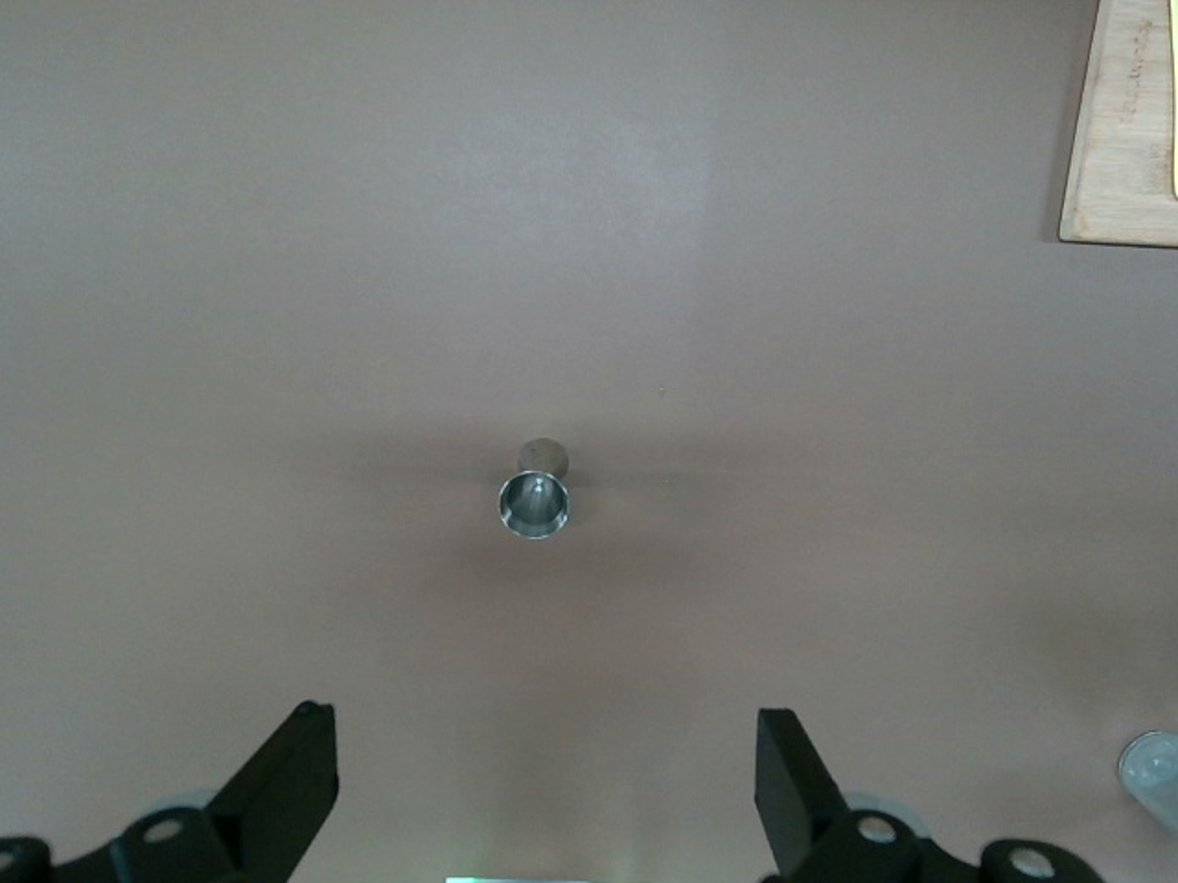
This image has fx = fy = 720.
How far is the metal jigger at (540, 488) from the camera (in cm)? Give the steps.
Physical size: about 4.3 cm
Opposite edges: (503, 488), (565, 488)
Size in the image = 565 - 503 = 62 px
Distance from the camera = focal length * physical size / size in the image = 720 * 4.3 / 62 = 49.9 cm
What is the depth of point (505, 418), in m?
0.58
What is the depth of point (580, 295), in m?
0.56
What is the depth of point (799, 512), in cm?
60.7
